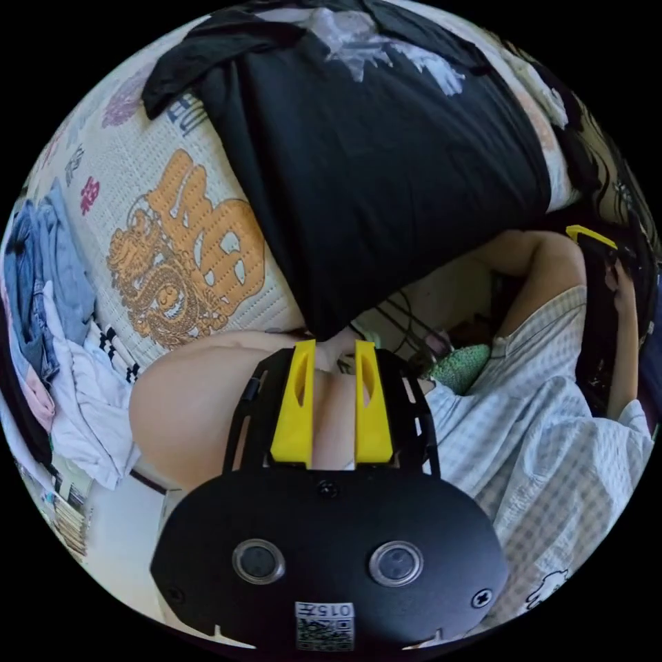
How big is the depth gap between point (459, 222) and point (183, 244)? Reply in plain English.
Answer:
The front-to-back separation from point (183, 244) back to point (459, 222) is 5.9 cm.
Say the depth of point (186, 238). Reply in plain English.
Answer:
Looking through the camera, point (186, 238) is about 14.6 cm away.
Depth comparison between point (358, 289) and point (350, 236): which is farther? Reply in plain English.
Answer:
Measured from the camera, the farther of point (358, 289) and point (350, 236) is point (358, 289).
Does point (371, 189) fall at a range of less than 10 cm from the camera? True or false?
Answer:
false
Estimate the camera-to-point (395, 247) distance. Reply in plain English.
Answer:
Along the camera's viewing axis, point (395, 247) is 21.1 cm out.
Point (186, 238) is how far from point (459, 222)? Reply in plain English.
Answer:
The vector from point (459, 222) to point (186, 238) has a length of 33.4 cm.
